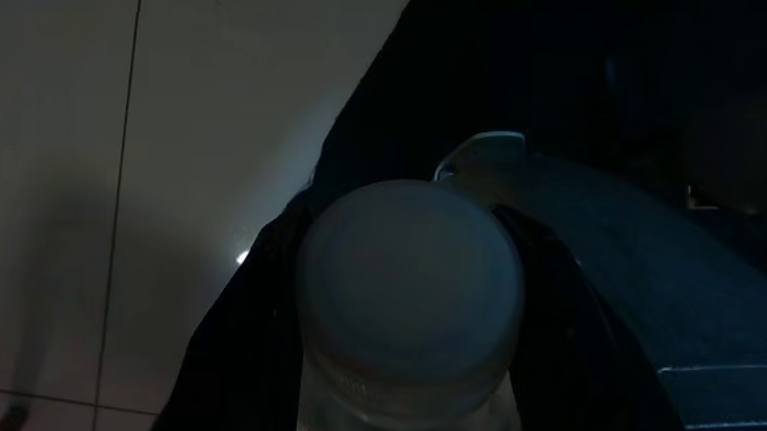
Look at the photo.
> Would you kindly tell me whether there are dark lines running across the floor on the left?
Yes, dark lines run across the floor on the left.
> The pale cap at (408, 287) width?
The pale cap at (408, 287): about 3 centimeters.
> Checking: how far is the pale cap at (408, 287) from my camera right now?
8 centimeters.
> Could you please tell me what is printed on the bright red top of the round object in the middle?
The top is pale, not red.
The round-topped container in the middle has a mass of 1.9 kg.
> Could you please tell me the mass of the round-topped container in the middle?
1.9 kg
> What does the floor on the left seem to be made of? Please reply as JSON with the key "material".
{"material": "glossy tile"}
